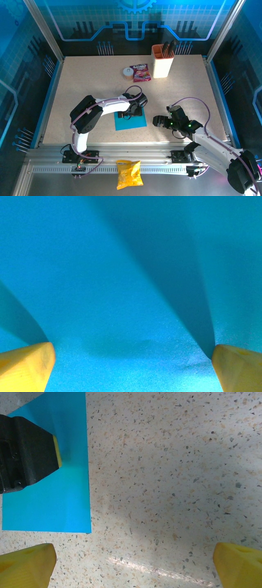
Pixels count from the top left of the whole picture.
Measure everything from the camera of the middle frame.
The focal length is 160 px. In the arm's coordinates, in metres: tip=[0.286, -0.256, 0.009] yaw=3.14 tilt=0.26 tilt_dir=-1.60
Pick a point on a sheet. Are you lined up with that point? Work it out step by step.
Sheet: at (122, 277)
Where the gripper would land: (133, 352)
Gap right in the picture: about -0.005 m
Gap up in the picture: about 0.043 m
Picture right, in the arm's axes = (cos(yaw), sin(yaw)) = (cos(3.14), sin(3.14)) = (-1.000, 0.002)
Picture up, in the arm's axes = (-sin(yaw), cos(yaw)) = (-0.002, -1.000)
Move = gap right * picture right + gap up * picture up = -0.005 * (-1.000, 0.002) + 0.043 * (-0.002, -1.000) = (0.005, -0.043) m
New position = tip + move = (0.286, -0.256) + (0.005, -0.043) = (0.291, -0.299) m
Length of the move = sqrt(0.005^2 + (-0.043)^2) = 0.043 m
Lined up (within 0.02 m)? 0.043 >= 0.02, so no
